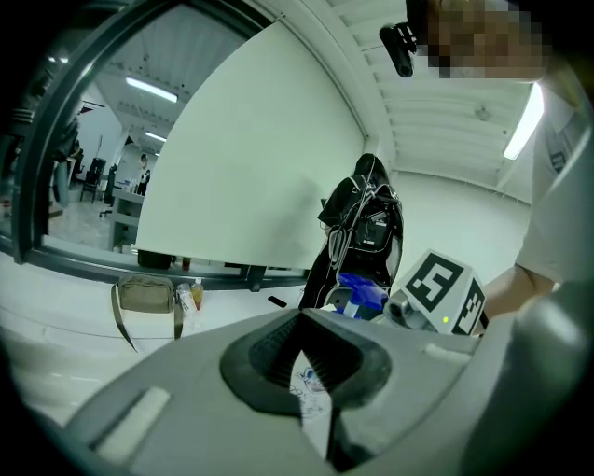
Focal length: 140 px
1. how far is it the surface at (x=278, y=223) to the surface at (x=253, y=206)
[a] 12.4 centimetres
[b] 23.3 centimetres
[b] 23.3 centimetres
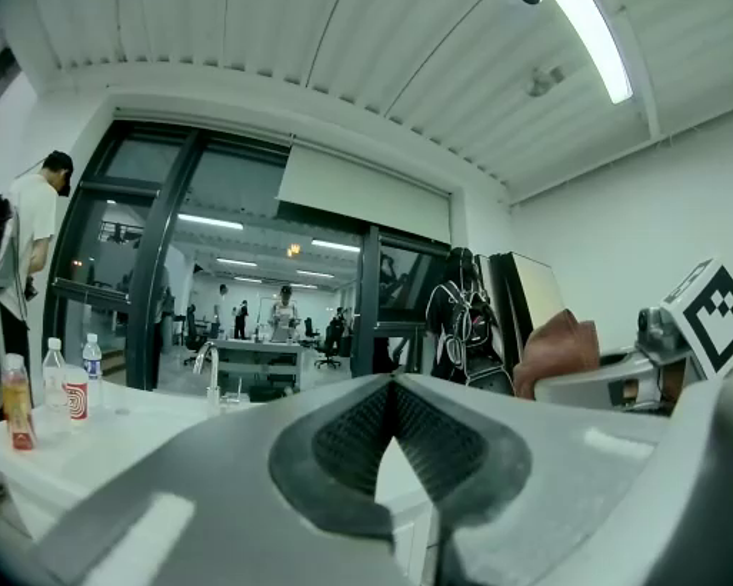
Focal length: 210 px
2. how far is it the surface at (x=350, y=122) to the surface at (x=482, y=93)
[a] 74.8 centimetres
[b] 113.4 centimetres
[b] 113.4 centimetres
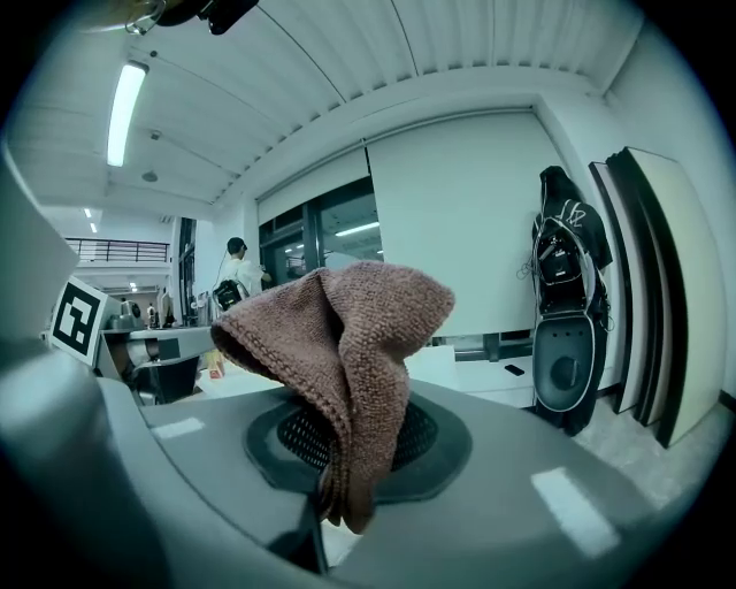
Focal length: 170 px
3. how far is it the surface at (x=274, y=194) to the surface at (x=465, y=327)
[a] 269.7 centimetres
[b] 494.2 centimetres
[a] 269.7 centimetres
